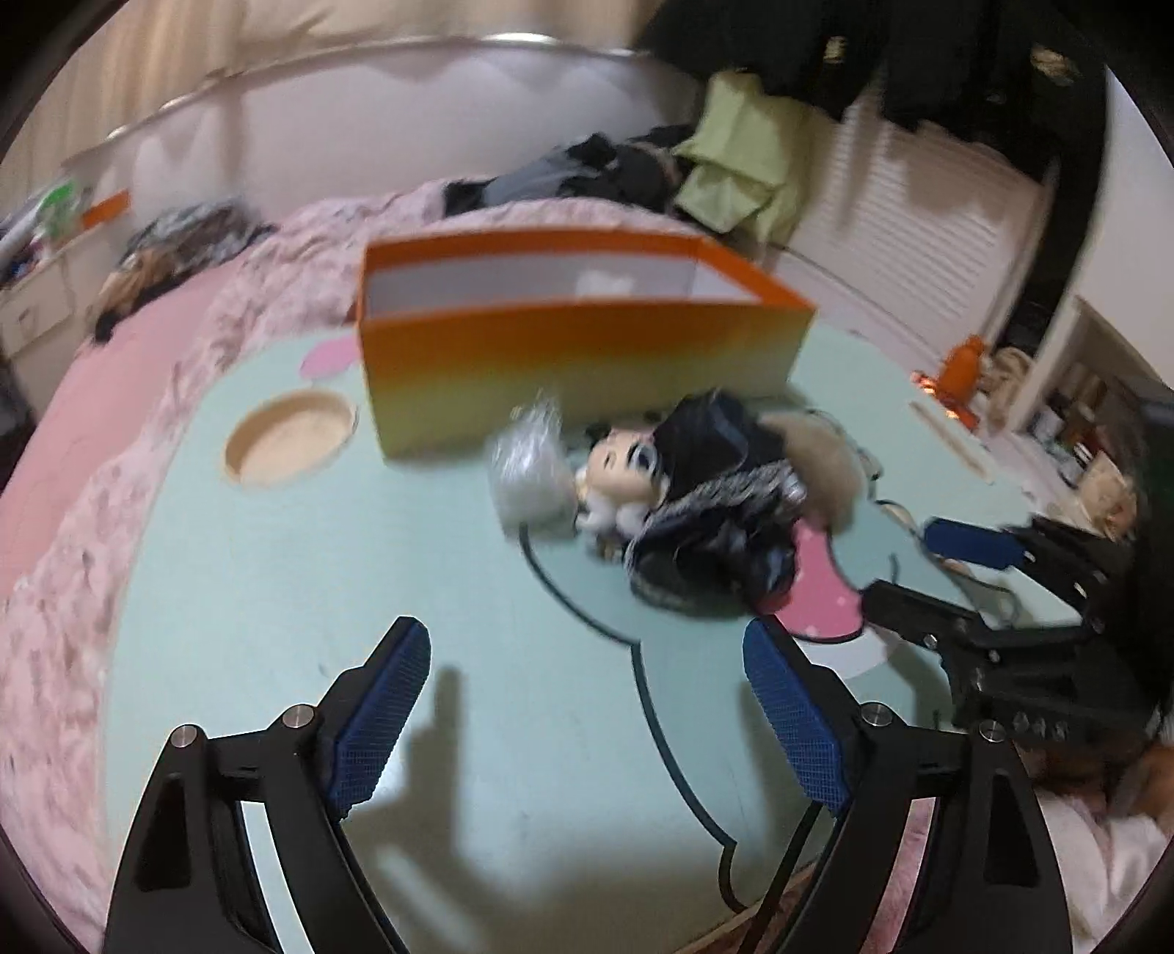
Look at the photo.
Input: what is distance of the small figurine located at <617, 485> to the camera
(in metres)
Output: 0.149
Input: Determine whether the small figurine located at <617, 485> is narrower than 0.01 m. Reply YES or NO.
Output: NO
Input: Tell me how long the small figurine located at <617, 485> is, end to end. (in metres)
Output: 0.040
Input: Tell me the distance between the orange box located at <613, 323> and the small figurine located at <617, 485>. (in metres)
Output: 0.075
